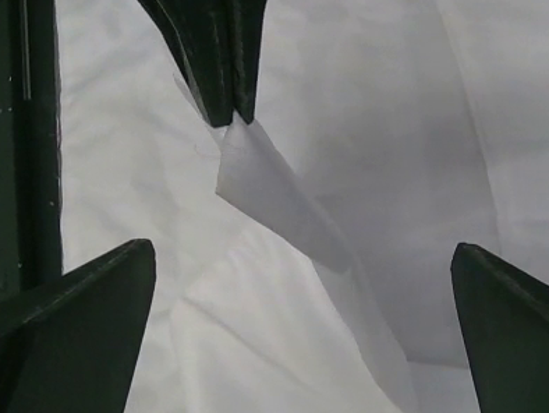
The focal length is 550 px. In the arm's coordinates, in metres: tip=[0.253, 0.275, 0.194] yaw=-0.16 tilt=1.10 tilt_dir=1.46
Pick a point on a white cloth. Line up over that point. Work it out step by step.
White cloth: at (445, 105)
Going straight down, the gripper lands at: (331, 288)
Offset right in the image ≈ 0.069 m
Offset up in the image ≈ 0.109 m
Image right, in the arm's axes = (cos(yaw), sin(yaw)) = (cos(-0.16), sin(-0.16)) = (0.987, -0.159)
Image up, in the arm's axes = (-sin(yaw), cos(yaw)) = (0.159, 0.987)
Move = offset right * image right + offset up * image up = 0.069 * (0.987, -0.159) + 0.109 * (0.159, 0.987) = (0.085, 0.097) m
Goal = tip + move = (0.253, 0.275) + (0.085, 0.097) = (0.338, 0.372) m
Distance to move = sqrt(0.085^2 + 0.097^2) = 0.129 m
Lined up before moving (within 0.02 m)? 0.129 >= 0.02, so no
